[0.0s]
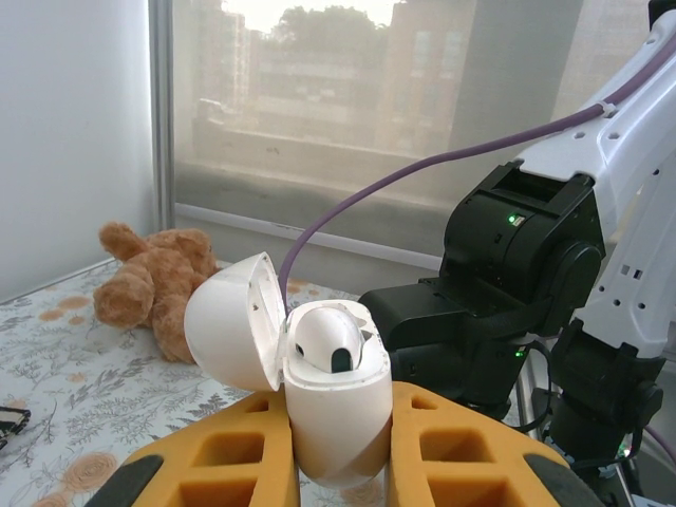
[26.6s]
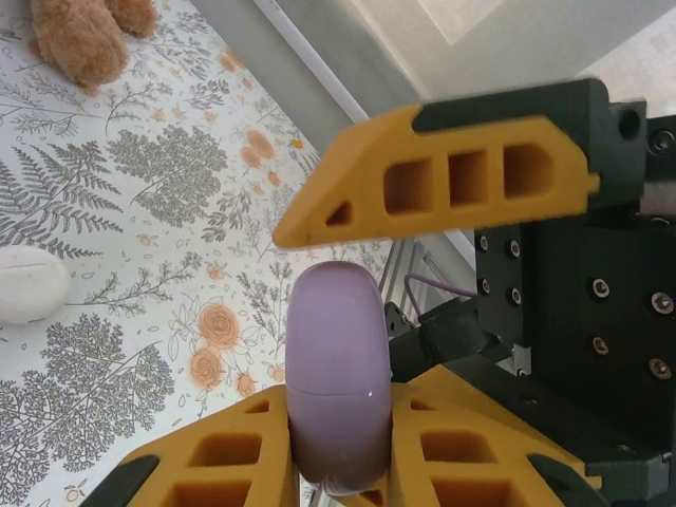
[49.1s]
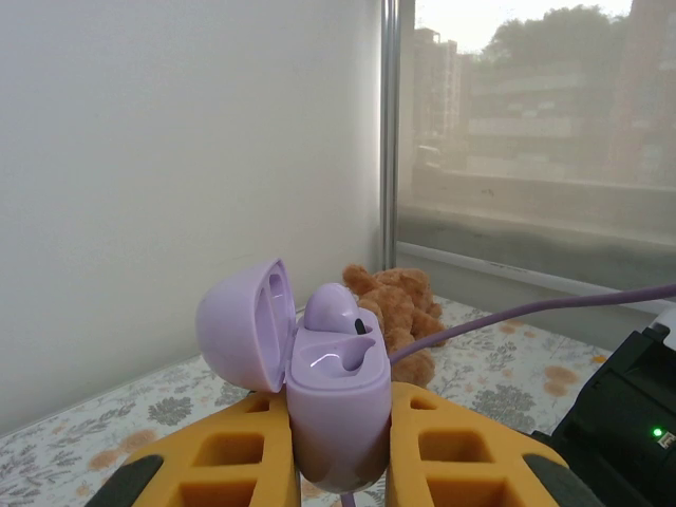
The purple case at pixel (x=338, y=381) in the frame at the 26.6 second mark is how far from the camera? 71 mm
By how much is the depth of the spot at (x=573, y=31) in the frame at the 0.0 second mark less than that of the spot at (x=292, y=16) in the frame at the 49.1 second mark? 110 mm
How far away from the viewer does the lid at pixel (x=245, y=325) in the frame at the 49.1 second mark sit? 75 mm
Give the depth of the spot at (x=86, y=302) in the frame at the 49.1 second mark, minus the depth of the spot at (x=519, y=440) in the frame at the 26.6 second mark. 548 mm
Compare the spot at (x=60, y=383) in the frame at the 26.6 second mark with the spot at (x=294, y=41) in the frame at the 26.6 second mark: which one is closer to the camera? the spot at (x=60, y=383) in the frame at the 26.6 second mark
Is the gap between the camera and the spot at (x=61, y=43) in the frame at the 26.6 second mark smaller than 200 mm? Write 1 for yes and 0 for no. 0
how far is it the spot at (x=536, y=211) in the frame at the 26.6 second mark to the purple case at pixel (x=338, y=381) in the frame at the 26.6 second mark 51 mm
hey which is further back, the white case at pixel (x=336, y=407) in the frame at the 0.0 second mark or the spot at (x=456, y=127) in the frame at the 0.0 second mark the spot at (x=456, y=127) in the frame at the 0.0 second mark
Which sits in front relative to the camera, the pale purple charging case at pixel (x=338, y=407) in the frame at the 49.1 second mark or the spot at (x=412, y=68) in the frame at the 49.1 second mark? the pale purple charging case at pixel (x=338, y=407) in the frame at the 49.1 second mark
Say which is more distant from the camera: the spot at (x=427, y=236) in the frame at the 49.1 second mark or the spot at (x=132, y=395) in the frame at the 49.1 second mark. the spot at (x=427, y=236) in the frame at the 49.1 second mark
